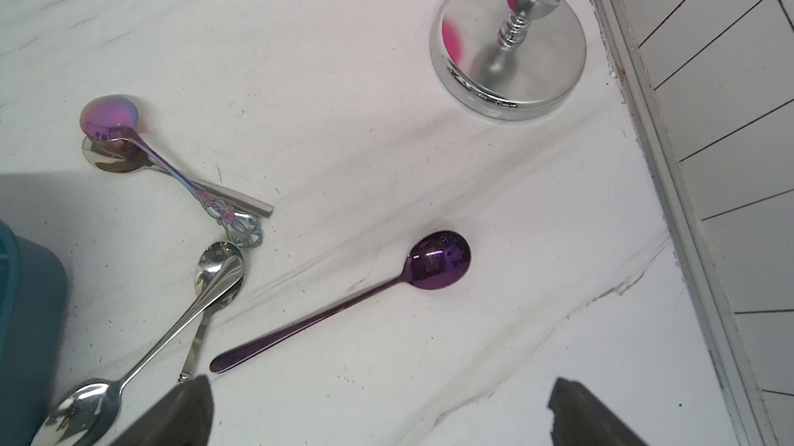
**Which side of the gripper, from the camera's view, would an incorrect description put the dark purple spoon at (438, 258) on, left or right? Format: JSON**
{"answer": "left"}

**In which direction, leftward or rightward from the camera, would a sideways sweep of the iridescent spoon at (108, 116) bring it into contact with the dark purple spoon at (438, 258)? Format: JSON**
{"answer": "rightward"}

